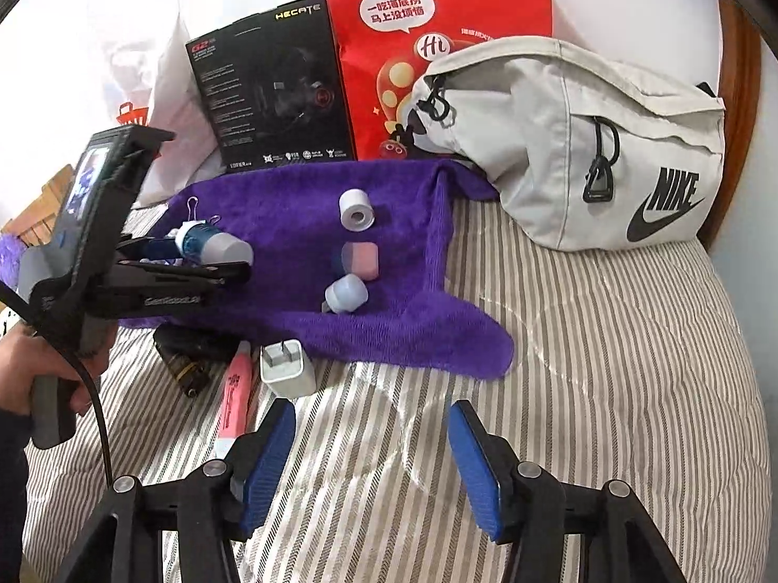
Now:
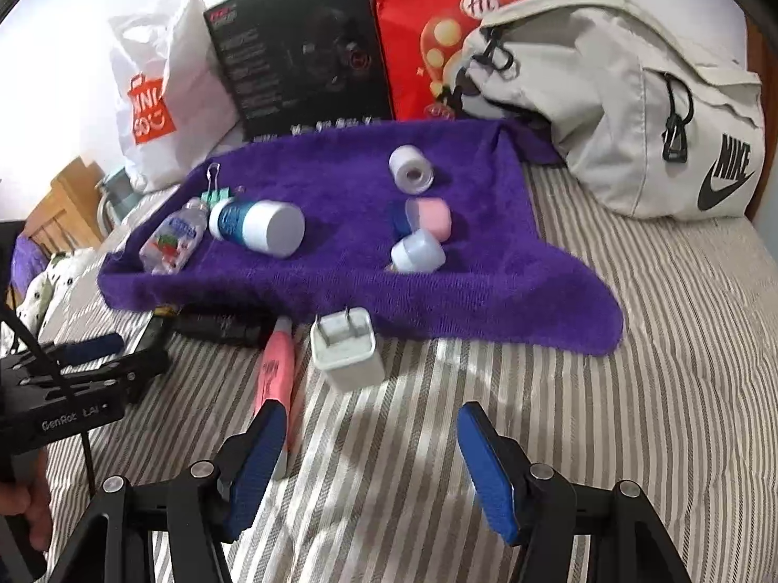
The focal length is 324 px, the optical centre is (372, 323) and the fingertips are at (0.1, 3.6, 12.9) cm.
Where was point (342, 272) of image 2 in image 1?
[279, 312]
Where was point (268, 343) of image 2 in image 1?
[233, 360]
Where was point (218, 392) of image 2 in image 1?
[195, 398]
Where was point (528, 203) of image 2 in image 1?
[443, 249]
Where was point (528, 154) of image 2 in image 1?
[467, 191]
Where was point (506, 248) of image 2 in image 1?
[416, 292]
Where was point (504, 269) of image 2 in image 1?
[405, 313]
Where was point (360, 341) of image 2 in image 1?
[293, 365]
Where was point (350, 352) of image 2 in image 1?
[286, 372]
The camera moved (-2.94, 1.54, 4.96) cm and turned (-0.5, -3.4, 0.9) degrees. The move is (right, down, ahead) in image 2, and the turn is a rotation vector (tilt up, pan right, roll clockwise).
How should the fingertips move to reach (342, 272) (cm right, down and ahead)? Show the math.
Same point in image 1: (279, 312)
Lens distortion: small
With the camera's turn undone = (279, 312) rotated by (0.5, 3.4, -0.9) degrees = (299, 311)
Parallax in x = 299 - 342 = -43 px
Pixels from centre = 299 - 372 = -73 px
Depth = (focal length * move right - pixels from centre * move ahead) / parallax = (324 * (-2.94) - (-73) * 4.96) / (-43) = (-952.56 - (-362.08)) / (-43) = -590.48 / (-43) = 13.7 cm
Right of the camera = (x - centre x) * depth / focal length = (342 - 372) * 13.7 / 324 = -1.3 cm
Down from the camera = (y - centre y) * depth / focal length = (272 - 323) * 13.7 / 324 = -2.2 cm
Offset = (right, down, depth) - fingertips = (-1.3, -2.2, 13.7) - (0.1, 3.6, 12.9) = (-1.4, -5.8, 0.8) cm
Between the fingers? no
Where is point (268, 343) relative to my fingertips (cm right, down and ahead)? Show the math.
Same point in image 1: (233, 360)
Lens distortion: too large to triangulate
Depth ≈ 16.2 cm
Right of the camera ≈ -5.4 cm
Down from the camera ≈ 1.0 cm
Offset = (right, down, depth) - fingertips = (-5.4, 1.0, 16.2) - (0.1, 3.6, 12.9) = (-5.5, -2.6, 3.3) cm
Between the fingers? no
